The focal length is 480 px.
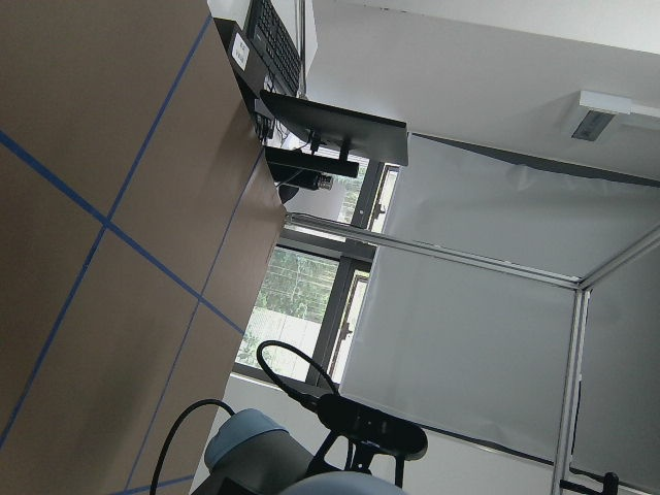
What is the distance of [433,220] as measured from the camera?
284.8 centimetres

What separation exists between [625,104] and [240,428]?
8.405 feet

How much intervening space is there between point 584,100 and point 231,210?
2.05m

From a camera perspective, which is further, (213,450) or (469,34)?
(469,34)

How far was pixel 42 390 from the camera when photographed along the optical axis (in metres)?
0.62

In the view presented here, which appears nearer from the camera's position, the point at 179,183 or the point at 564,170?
the point at 179,183

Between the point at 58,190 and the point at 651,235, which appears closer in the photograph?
the point at 58,190

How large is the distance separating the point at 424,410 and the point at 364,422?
2.20 m

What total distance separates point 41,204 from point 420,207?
2.50 metres

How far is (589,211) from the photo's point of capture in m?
2.81

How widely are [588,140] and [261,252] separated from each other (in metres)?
2.16

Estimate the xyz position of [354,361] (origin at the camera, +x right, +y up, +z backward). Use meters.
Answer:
(0.127, -0.587, -2.508)

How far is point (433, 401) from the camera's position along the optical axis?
2.42 metres

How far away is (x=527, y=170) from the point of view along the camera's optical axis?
2.91m

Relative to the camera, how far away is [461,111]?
8.938 feet

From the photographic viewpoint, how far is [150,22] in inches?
25.70

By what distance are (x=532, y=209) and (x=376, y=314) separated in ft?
3.73

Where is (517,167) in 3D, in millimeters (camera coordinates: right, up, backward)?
(1141, 500, -2919)

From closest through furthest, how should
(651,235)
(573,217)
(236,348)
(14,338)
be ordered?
1. (14,338)
2. (651,235)
3. (236,348)
4. (573,217)

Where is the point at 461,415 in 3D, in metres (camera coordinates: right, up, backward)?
(0.657, -0.828, -2.394)

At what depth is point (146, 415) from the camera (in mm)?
928

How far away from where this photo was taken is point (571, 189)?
2859 millimetres

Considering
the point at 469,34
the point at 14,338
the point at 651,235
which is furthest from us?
the point at 469,34
